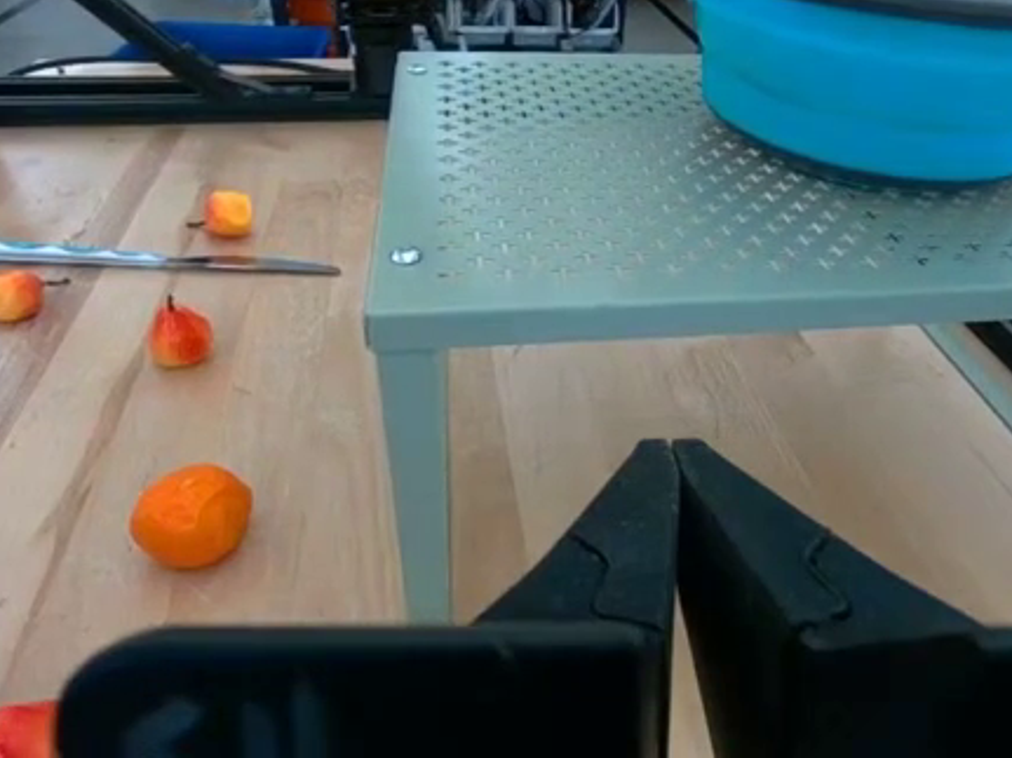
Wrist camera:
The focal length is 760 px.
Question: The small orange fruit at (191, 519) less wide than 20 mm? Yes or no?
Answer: no

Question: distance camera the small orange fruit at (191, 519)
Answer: The depth is 29.4 cm.

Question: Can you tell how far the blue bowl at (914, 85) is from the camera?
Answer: Looks like 22.8 cm.

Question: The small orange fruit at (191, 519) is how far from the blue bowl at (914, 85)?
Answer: About 30.0 cm apart.

